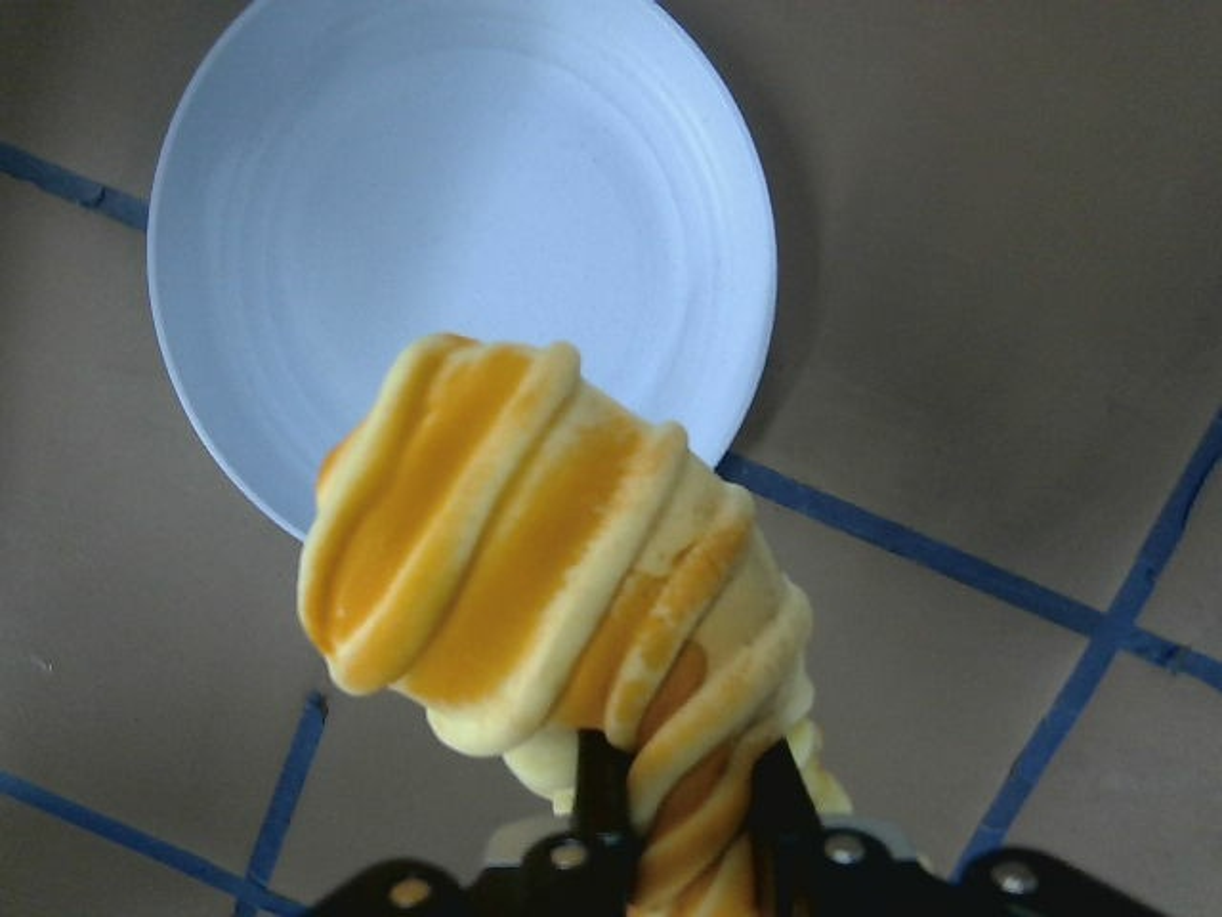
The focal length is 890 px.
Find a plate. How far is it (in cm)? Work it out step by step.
Position in the image: (388, 172)
Opposite edges: (151, 292), (765, 182)
Size in the image = √((765 - 151)² + (292 - 182)²) = 624 px
Actual size ≈ 19.8 cm
Depth = focal length × actual size / size in the image = 890 × 19.8 / 624 = 28.2 cm
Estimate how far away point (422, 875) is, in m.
0.106
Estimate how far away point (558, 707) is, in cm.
14.6
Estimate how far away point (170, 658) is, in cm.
34.3
